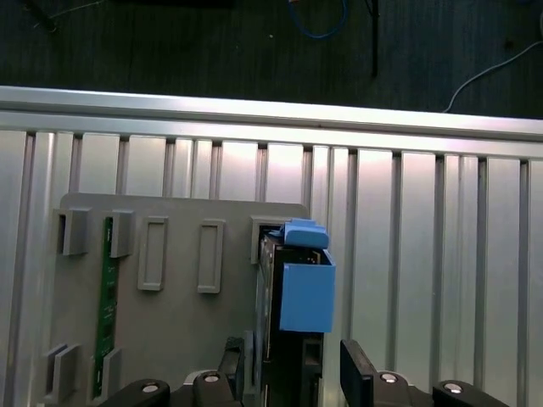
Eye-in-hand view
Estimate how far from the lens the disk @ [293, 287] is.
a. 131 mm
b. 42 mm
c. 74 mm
a
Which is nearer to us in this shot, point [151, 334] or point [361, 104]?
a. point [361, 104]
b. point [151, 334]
b
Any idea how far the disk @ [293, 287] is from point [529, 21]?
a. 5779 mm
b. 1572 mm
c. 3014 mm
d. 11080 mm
b
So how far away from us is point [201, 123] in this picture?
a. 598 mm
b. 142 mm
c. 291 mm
c
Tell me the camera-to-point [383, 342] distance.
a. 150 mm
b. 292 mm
b
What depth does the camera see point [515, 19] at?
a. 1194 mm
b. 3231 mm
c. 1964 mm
a
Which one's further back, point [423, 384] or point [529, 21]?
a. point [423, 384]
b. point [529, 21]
b
